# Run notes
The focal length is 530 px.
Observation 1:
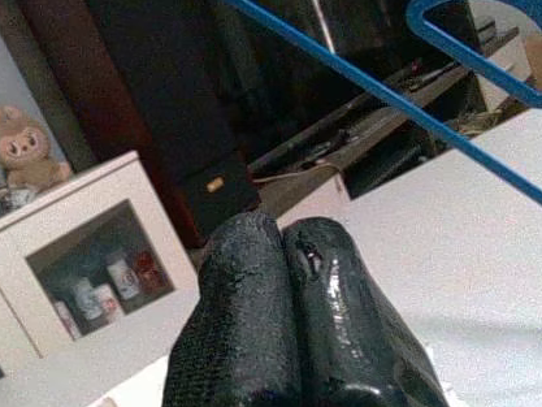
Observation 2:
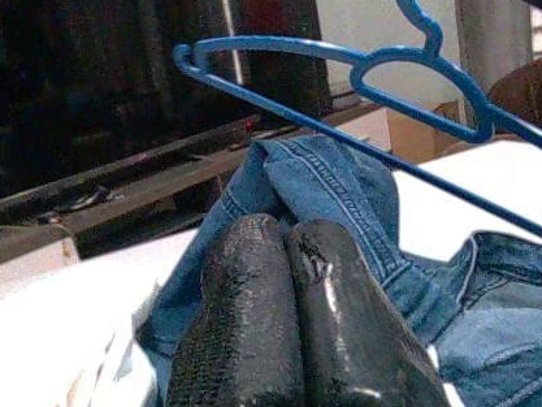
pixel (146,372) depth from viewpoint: 27.6 centimeters
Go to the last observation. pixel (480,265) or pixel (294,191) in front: pixel (294,191)
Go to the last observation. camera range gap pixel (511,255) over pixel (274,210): 6.6 centimeters
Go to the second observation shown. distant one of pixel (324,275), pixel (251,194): pixel (251,194)
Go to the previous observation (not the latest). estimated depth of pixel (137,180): 105.9 centimeters
